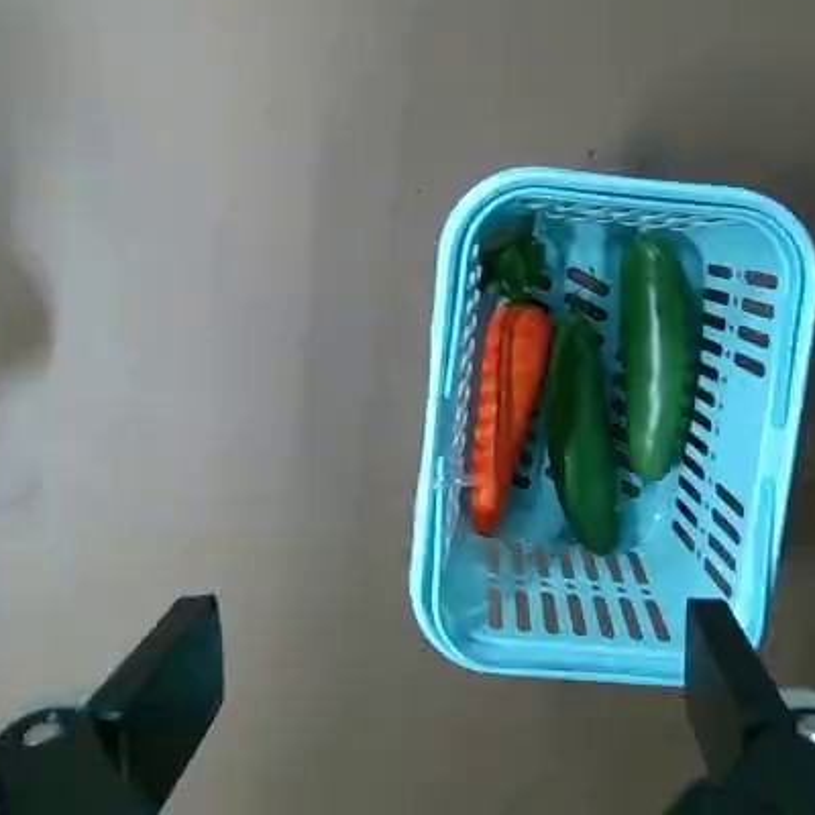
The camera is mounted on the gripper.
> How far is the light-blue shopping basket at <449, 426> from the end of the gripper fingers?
around 0.272 metres
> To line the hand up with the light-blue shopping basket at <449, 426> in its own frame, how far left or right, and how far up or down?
0.021 metres to the left, then 0.029 metres down
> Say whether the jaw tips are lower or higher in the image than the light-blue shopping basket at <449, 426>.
lower
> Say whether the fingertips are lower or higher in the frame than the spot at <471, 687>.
higher
